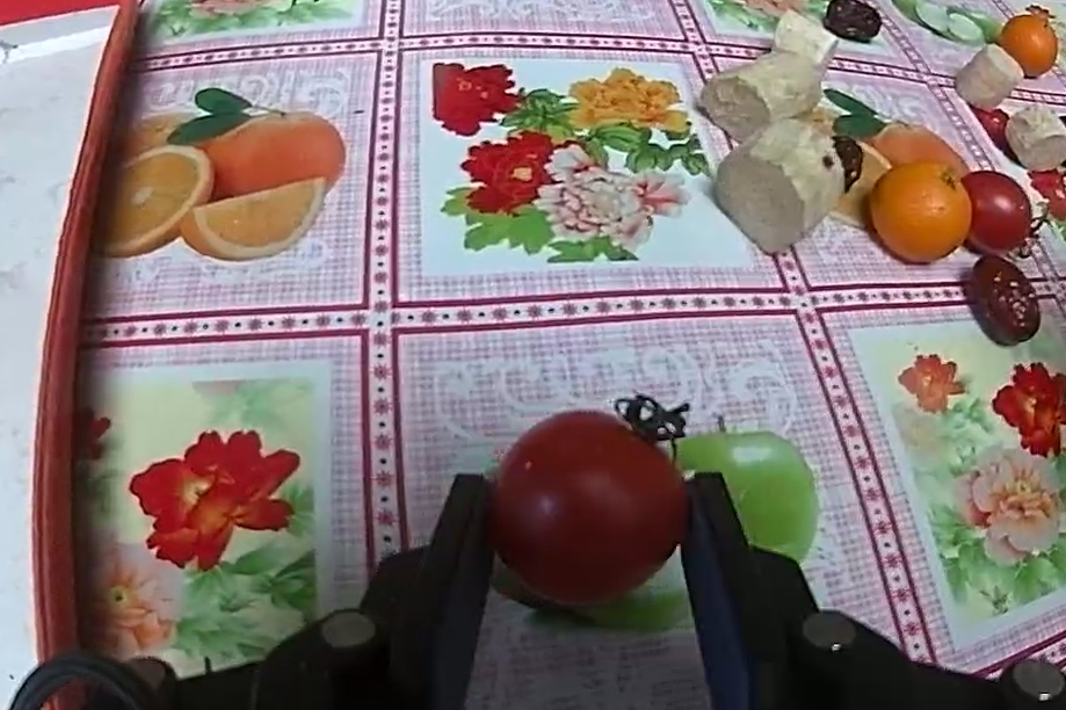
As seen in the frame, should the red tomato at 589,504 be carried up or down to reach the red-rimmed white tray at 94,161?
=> Up
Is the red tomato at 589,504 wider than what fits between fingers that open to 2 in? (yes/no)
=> No
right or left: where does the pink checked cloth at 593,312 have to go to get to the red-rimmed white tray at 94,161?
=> Left
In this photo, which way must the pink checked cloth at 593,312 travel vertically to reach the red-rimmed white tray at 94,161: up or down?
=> Up
